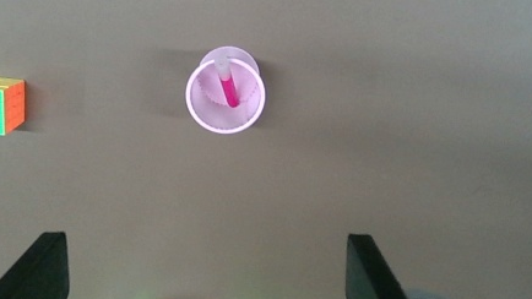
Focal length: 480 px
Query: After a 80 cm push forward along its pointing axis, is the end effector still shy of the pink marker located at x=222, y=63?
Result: nope
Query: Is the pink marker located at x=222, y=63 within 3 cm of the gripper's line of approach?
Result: nope
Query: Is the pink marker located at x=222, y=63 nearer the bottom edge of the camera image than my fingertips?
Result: nope
